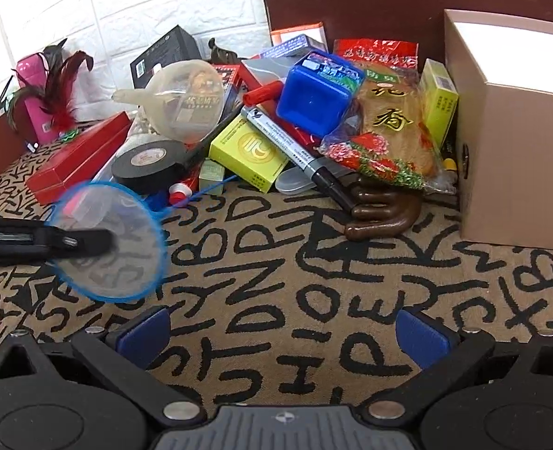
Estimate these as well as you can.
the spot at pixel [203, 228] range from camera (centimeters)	29.5
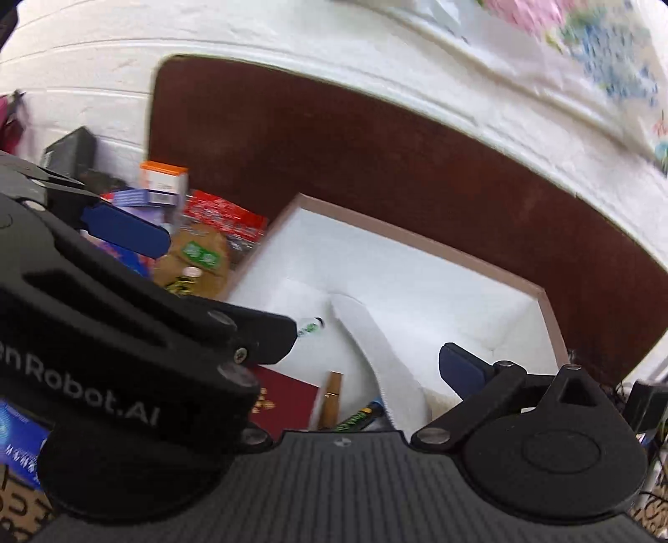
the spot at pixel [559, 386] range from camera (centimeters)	6.8
